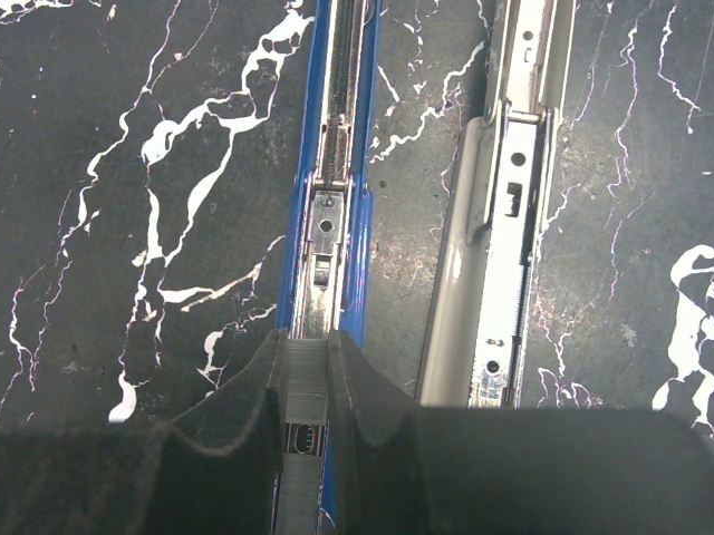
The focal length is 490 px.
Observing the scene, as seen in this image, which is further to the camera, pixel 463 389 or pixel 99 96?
pixel 99 96

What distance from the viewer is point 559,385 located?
0.614 feet

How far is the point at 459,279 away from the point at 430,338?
0.025m

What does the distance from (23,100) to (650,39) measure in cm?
26.2

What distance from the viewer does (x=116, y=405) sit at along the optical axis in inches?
7.19

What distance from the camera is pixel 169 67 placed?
7.83 inches

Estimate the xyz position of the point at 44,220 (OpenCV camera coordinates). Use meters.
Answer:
(-0.131, -0.020, 0.191)

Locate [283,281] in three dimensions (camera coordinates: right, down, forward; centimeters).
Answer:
(-2.9, 0.6, 18.9)

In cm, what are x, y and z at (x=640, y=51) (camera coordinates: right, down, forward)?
(11.3, -8.6, 20.3)

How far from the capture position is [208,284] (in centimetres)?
18.9

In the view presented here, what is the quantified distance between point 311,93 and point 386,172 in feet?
0.141

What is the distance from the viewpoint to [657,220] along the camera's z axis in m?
0.195

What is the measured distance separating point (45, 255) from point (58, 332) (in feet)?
0.107

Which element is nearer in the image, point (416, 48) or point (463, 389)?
point (463, 389)

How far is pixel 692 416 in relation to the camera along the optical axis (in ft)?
0.613

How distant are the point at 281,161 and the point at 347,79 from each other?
4.2 cm

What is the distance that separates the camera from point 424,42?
20.2 cm

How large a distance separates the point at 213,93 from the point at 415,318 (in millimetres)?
124

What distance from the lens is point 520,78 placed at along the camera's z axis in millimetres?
175

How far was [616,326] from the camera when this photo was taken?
7.48 inches
